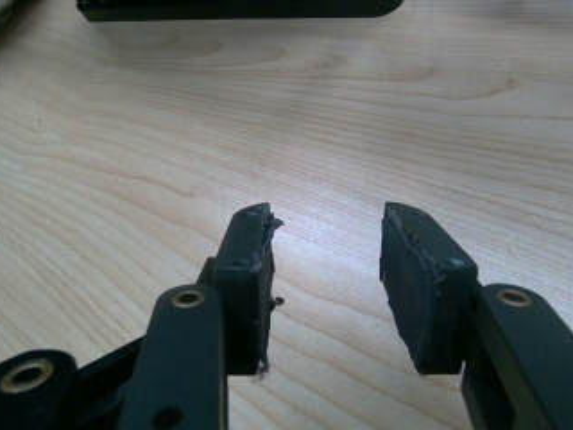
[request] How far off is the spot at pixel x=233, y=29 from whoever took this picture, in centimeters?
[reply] The camera is 24.5 cm from the spot at pixel x=233, y=29.
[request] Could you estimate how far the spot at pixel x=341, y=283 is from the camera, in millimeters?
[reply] Close to 149 mm.
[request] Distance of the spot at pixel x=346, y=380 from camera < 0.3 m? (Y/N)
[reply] Y
